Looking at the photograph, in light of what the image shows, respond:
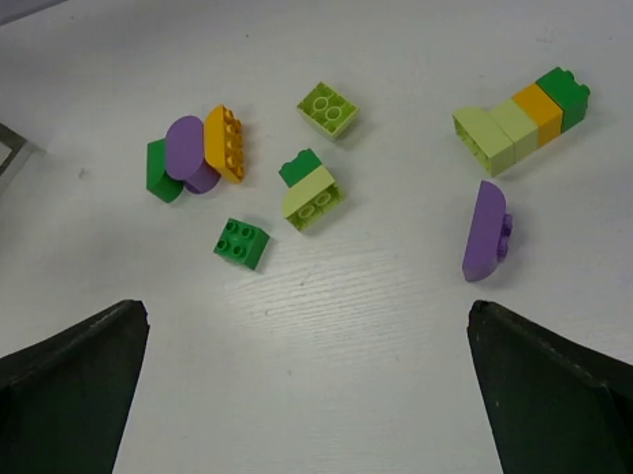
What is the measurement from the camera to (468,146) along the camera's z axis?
0.404 metres

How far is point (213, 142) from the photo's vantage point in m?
0.449

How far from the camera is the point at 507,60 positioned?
420 mm

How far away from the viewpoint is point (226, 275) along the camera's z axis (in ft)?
1.436

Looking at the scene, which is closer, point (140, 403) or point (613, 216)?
point (613, 216)

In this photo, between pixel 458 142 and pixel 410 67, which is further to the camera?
pixel 410 67

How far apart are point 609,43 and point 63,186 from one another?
49.9 cm

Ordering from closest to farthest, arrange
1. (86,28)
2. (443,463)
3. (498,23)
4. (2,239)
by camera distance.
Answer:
(443,463), (498,23), (2,239), (86,28)

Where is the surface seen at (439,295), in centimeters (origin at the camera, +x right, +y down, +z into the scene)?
(8.5, 4.1, 37.5)

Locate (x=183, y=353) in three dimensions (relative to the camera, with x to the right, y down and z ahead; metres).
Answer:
(-0.106, 0.092, 0.426)

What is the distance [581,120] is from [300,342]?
0.257 m

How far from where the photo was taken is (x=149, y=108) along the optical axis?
532mm

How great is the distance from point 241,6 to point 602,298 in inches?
16.62

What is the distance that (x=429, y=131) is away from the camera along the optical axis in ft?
1.381

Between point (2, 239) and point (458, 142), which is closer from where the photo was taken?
point (458, 142)

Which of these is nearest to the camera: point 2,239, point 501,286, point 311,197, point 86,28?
point 501,286

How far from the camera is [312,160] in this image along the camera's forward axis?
410 mm

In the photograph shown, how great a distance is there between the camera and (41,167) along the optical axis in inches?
21.90

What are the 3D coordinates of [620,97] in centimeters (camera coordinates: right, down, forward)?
(21.4, -9.8, 38.1)

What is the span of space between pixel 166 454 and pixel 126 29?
444 millimetres

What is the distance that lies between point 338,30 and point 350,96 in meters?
0.074

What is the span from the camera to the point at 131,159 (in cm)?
51.7

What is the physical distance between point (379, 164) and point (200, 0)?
29.1cm
